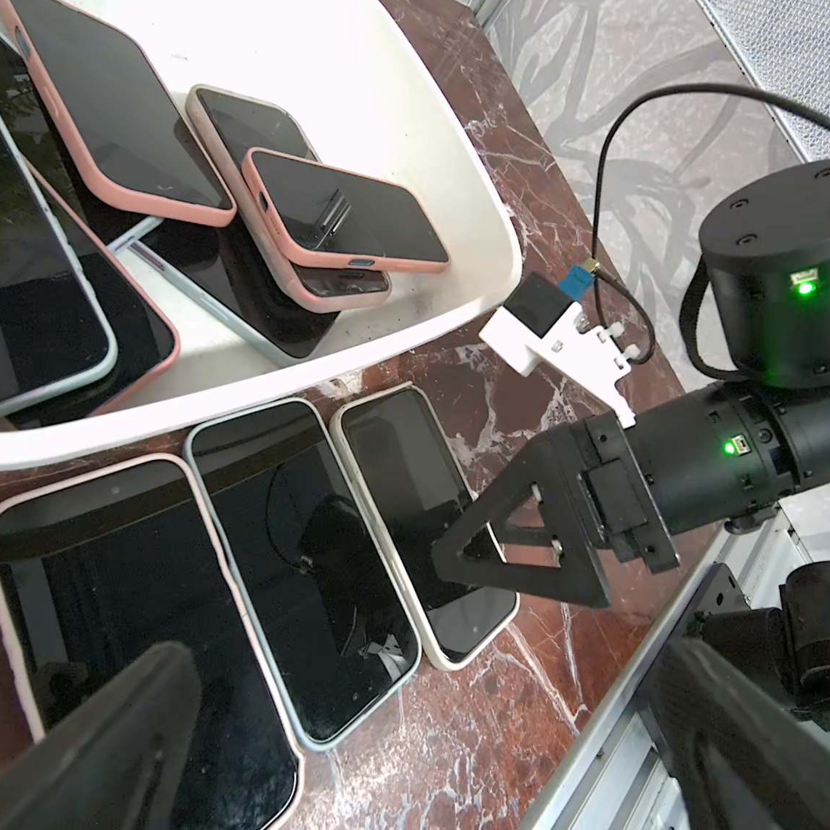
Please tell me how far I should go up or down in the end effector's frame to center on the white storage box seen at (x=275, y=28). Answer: up: 15.0cm
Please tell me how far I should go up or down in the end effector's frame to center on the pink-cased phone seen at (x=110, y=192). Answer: up: 6.4cm
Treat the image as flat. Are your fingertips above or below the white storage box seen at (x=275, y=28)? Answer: below
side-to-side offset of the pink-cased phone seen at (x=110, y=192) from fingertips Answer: left: 14.1cm
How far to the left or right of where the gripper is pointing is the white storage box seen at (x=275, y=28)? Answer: left: 11.1cm
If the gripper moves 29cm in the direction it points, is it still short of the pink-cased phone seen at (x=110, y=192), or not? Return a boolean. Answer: false
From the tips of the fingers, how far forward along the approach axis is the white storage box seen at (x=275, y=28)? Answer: 37.9cm
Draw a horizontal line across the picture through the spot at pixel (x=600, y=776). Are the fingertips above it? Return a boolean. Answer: true
